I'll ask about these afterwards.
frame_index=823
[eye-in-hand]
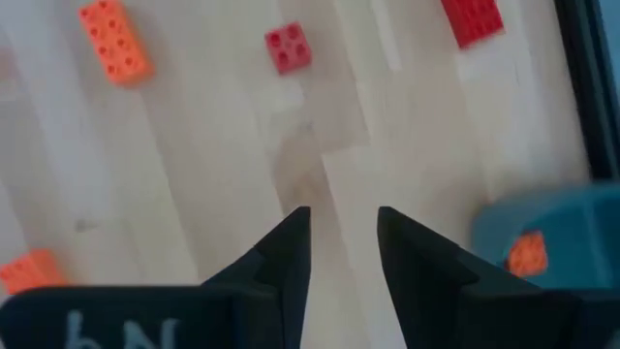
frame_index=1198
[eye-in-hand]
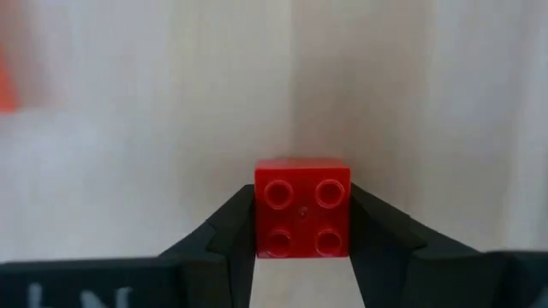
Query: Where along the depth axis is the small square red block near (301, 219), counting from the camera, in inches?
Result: 3.6 inches.
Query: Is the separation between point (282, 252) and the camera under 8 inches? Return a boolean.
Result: True
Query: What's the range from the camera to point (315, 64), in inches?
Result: 4.0 inches.
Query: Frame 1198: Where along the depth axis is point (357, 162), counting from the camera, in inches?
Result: 4.2 inches.
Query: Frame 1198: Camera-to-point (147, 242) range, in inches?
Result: 5.0 inches.
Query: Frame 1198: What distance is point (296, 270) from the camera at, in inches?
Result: 4.7 inches.
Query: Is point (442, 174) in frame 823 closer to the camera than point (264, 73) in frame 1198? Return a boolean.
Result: False
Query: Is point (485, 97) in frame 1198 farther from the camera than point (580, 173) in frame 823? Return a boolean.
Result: False
